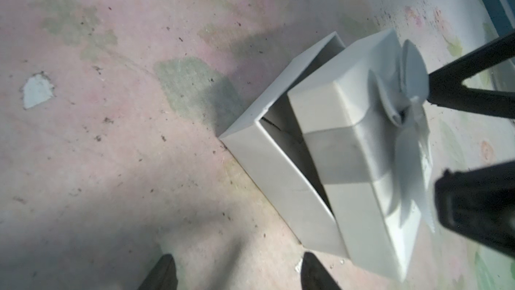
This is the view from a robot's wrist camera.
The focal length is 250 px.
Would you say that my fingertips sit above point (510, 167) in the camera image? No
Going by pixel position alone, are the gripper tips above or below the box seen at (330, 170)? Below
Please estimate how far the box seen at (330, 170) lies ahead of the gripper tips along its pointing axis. 11 millimeters
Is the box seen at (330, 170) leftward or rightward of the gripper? Right
